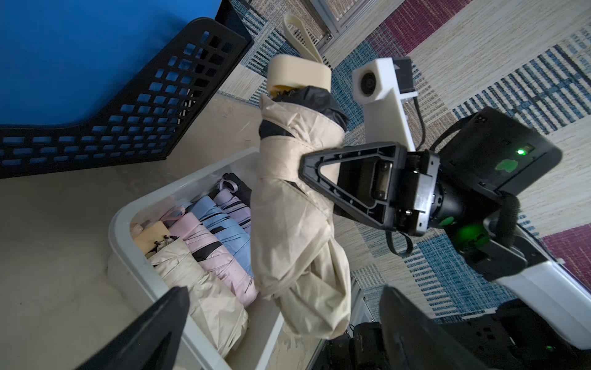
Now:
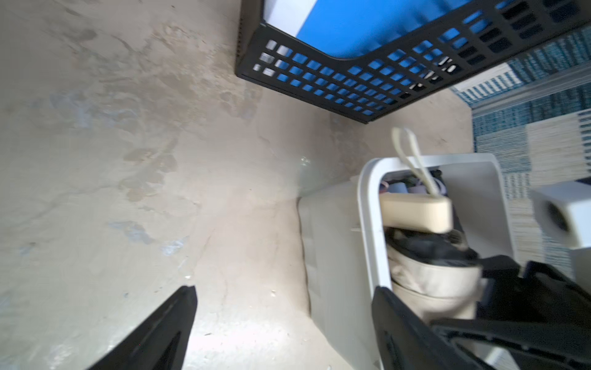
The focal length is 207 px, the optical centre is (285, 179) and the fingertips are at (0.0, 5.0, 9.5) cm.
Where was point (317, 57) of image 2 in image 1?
[38, 133]
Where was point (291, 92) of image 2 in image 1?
[43, 170]
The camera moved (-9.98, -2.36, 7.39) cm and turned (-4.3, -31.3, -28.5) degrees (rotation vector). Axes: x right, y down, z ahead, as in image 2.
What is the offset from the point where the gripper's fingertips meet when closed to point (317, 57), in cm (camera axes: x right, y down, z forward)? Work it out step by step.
Match in image 1: (38, 133)
Lens distortion: small
Corrected for the turn = (38, 133) rotated by (4.3, 31.3, 28.5) degrees = (244, 75)
Shift in x = 244 - 317 = -73 px
Pixels from centre = 244 - 285 = -41 px
Depth = (focal length * move right - pixels from centre * move ahead) / shift = (207 * (-9.98) - (-41) * 7.39) / (-73) = (-2065.86 - (-302.99)) / (-73) = -1762.87 / (-73) = 24.1 cm
Right of the camera: about 3.7 cm
Down from the camera: about -13.3 cm
From the fingertips = (right, down, depth) - fingertips = (3.7, -13.3, 24.1) - (0.0, 5.0, 9.5) = (3.7, -18.3, 14.6) cm
Between the fingers? no
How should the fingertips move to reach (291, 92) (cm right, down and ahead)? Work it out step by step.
Match in image 1: (43, 170)
Lens distortion: small
Corrected for the turn = (43, 170) rotated by (4.3, 31.3, 28.5) degrees = (236, 101)
Shift in x = 236 - 291 = -55 px
Pixels from centre = 236 - 285 = -49 px
Depth = (focal length * move right - pixels from centre * move ahead) / shift = (207 * (-9.98) - (-49) * 7.39) / (-55) = (-2065.86 - (-362.11)) / (-55) = -1703.75 / (-55) = 31.0 cm
Right of the camera: about 0.9 cm
Down from the camera: about -12.2 cm
From the fingertips = (right, down, depth) - fingertips = (0.9, -12.2, 31.0) - (0.0, 5.0, 9.5) = (0.9, -17.2, 21.5) cm
Between the fingers? no
